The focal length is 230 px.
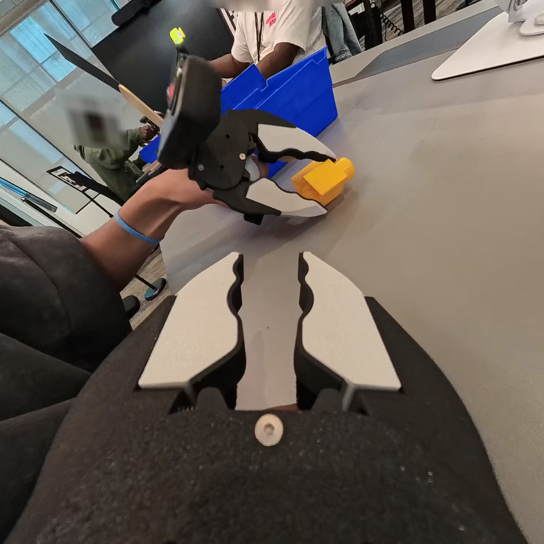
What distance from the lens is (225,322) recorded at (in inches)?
3.18

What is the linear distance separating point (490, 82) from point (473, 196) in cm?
19.5

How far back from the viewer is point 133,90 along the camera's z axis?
2.98 m

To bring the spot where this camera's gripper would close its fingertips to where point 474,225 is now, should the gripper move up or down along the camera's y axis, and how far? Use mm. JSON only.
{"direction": "up", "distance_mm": 24}

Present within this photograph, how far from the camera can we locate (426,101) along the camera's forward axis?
0.30 meters

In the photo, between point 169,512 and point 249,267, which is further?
point 249,267

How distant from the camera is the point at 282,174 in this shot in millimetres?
406

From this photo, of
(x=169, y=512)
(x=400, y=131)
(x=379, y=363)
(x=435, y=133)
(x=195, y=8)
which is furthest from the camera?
(x=195, y=8)

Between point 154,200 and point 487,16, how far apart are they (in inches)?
23.41

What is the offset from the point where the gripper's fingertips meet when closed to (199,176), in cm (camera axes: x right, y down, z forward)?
(-7.0, -8.4, 7.9)

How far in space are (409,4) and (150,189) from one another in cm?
324.4

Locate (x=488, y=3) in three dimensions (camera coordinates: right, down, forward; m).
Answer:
(0.374, -0.464, 0.395)

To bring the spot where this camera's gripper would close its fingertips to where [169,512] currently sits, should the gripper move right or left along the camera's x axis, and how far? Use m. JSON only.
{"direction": "left", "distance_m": 0.017}

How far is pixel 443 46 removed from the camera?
382mm

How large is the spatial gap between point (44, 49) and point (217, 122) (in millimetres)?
5520

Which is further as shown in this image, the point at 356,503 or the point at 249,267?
the point at 249,267

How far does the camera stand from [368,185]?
26.0 centimetres

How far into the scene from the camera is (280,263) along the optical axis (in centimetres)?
25.7

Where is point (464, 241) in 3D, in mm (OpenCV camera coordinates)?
(137, -22, 162)

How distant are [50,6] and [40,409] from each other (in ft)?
18.48

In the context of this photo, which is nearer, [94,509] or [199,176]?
[94,509]

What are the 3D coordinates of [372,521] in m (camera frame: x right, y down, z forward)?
(0.017, 0.042, 0.038)

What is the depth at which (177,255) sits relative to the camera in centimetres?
43.1

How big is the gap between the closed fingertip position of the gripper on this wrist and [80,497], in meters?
0.12

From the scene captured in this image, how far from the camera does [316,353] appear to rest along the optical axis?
7.0 centimetres

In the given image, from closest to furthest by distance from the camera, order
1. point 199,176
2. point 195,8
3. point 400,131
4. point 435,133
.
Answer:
point 199,176
point 435,133
point 400,131
point 195,8

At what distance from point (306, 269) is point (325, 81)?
435 mm
